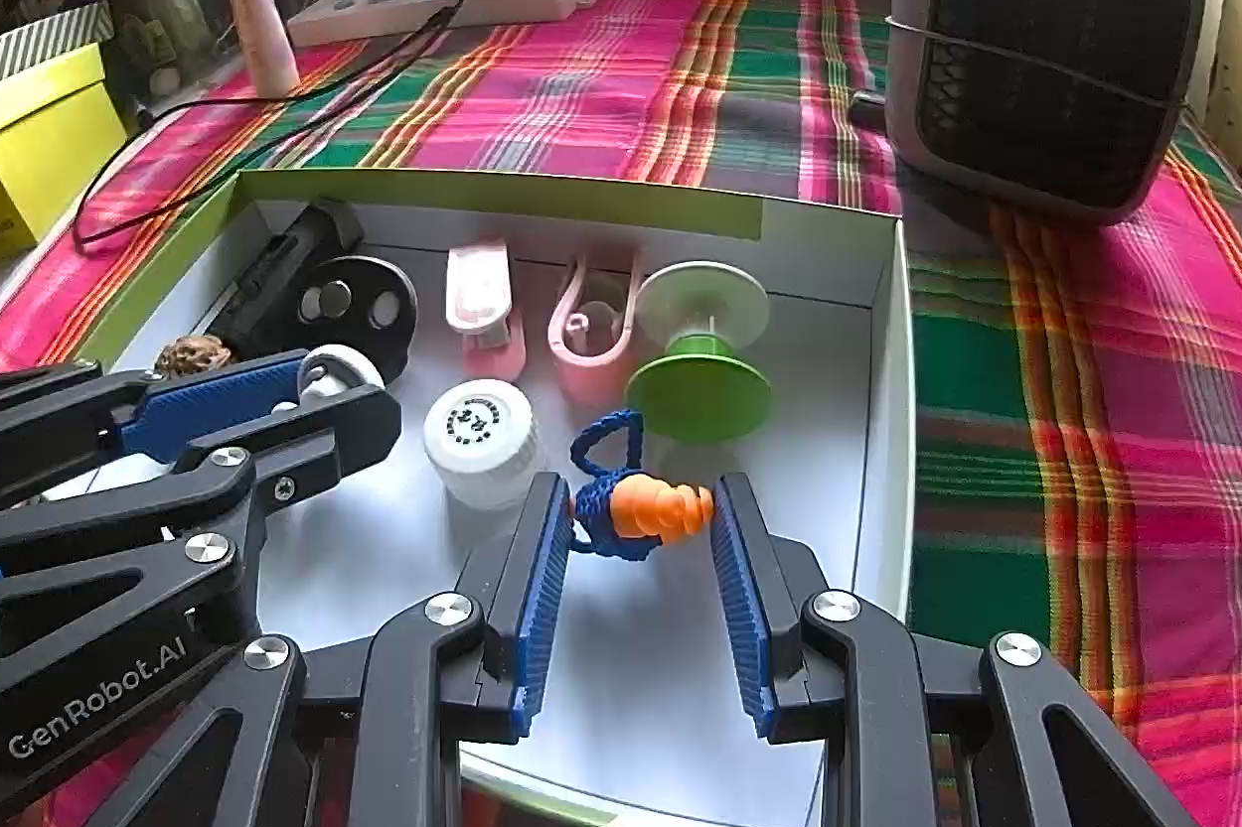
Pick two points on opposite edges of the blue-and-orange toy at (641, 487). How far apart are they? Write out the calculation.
Real size ≈ 3.0 cm
Edge pixels: (640, 414), (643, 558)
Size in pixels = √((643 - 640)² + (558 - 414)²) = 144 px
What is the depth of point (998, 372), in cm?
15.5
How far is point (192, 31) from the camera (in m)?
0.40
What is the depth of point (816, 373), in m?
0.16
